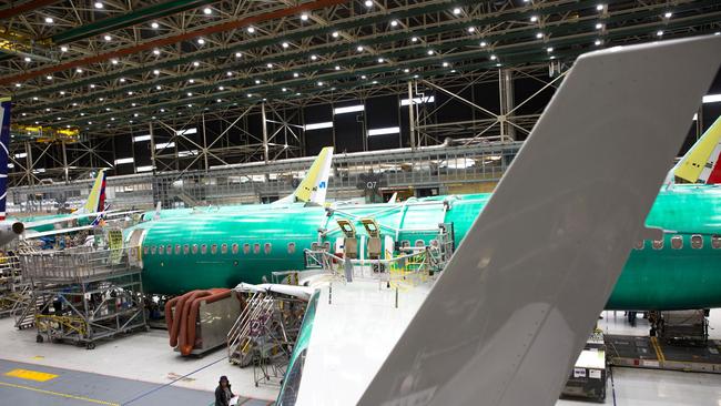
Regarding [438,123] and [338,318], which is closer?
[338,318]

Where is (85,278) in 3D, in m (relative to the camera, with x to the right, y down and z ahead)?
(-10.88, 3.01, 18.67)

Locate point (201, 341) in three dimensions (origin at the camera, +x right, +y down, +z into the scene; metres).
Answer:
(-5.69, 4.94, 16.84)

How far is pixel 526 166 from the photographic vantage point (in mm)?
2951

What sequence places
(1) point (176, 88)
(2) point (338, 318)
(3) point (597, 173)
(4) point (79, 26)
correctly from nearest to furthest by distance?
(3) point (597, 173)
(2) point (338, 318)
(4) point (79, 26)
(1) point (176, 88)

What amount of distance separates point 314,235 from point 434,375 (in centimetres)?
1330

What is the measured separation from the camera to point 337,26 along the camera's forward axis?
25.7m

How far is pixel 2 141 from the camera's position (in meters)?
14.5

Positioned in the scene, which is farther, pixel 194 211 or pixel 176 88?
pixel 176 88

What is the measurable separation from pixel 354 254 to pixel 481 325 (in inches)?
446

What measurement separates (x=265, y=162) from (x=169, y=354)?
3194cm

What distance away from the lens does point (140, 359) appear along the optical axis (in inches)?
664

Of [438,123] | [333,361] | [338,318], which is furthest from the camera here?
[438,123]

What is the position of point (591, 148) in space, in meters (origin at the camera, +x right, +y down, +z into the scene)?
(1.40, -0.33, 2.86)

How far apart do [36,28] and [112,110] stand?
22.7 metres

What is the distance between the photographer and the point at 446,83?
1889 inches

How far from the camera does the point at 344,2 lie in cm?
2198

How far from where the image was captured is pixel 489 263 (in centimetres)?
308

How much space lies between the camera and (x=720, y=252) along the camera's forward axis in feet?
39.5

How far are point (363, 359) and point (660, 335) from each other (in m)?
13.4

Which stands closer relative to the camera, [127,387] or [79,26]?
[127,387]

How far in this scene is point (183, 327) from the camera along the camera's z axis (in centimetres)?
1683

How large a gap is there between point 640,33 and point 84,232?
44.7 m
